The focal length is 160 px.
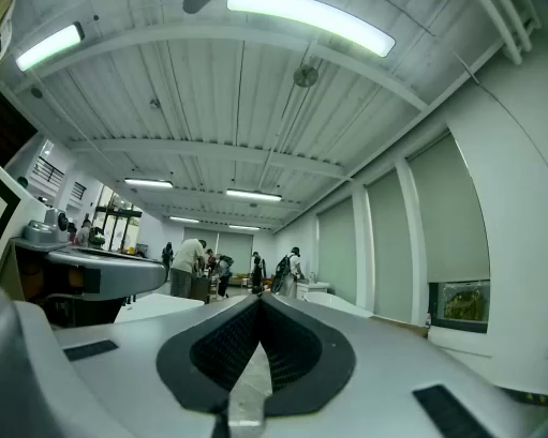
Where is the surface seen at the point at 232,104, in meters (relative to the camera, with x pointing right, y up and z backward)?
(-0.485, 1.394, -1.668)

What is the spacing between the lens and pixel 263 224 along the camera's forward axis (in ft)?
17.16

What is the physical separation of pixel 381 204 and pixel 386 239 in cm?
55.9

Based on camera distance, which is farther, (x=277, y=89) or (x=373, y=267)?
(x=373, y=267)

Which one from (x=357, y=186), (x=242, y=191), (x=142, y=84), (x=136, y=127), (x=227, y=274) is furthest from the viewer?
(x=227, y=274)

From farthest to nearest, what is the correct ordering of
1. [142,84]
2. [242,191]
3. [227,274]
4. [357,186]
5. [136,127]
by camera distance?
[227,274] > [242,191] > [357,186] > [136,127] > [142,84]

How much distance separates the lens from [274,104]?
1682 mm

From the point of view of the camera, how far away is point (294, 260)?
365.4 centimetres

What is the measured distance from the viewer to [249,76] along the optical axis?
52.55 inches

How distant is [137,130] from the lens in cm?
185.5

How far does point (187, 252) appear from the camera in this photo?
8.700 feet

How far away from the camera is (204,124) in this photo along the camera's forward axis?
6.424 feet

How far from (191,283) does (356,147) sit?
146.56 inches

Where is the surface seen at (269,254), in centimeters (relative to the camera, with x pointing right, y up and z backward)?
(-14.1, -123.2, -555.3)

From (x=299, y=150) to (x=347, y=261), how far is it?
7.143ft

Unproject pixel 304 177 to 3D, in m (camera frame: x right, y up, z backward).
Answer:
(0.621, 0.854, -3.247)

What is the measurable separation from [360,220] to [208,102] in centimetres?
285.4

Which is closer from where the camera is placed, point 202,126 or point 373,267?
point 202,126

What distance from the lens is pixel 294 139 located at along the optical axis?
226.0cm

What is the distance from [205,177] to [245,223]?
2173 mm

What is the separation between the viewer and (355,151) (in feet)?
7.85

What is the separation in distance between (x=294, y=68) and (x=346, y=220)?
2.70 meters

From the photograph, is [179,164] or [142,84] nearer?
[142,84]
